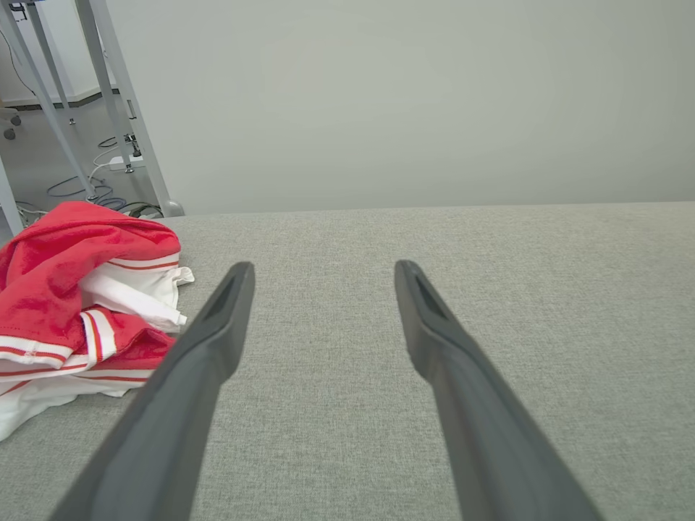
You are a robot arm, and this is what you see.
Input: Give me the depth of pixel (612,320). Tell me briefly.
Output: 29.9 centimeters or so.
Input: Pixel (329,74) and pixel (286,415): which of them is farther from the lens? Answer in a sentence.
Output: That would be pixel (329,74).
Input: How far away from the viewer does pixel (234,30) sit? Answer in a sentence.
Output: It's 51.7 centimeters away.
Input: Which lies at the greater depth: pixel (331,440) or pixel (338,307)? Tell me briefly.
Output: Probably pixel (338,307).
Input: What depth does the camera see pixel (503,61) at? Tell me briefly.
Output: Depth: 54.5 centimeters.
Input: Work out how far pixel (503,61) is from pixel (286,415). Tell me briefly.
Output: Straight line: 58.2 centimeters.
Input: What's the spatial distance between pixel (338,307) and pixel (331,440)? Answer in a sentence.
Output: My estimate is 11.1 centimeters.
